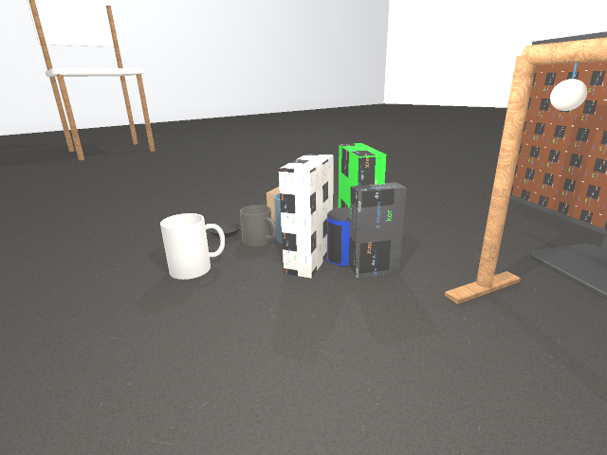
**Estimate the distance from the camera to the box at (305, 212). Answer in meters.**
0.668 m

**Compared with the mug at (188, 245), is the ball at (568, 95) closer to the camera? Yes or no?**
yes

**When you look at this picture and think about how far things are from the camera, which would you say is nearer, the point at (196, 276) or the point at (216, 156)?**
the point at (196, 276)

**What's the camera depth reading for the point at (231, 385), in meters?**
0.468 m

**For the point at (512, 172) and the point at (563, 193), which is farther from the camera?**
the point at (563, 193)

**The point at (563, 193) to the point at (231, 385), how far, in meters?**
0.768 m

